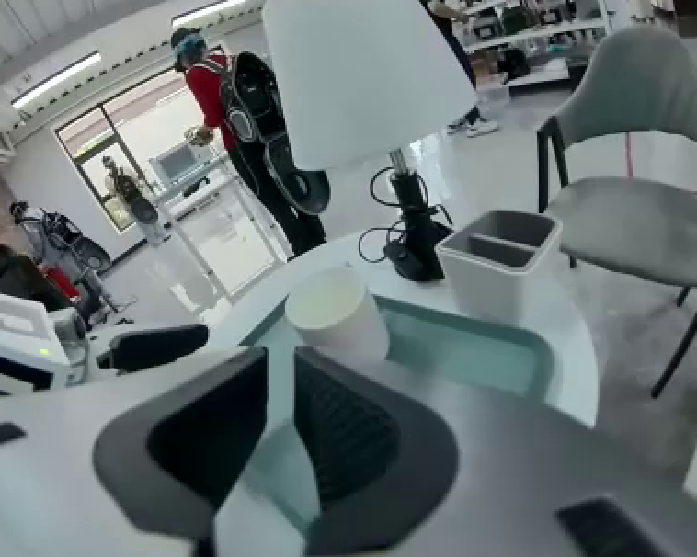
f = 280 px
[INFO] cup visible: true
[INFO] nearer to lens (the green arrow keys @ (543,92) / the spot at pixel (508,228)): no green arrow keys in view
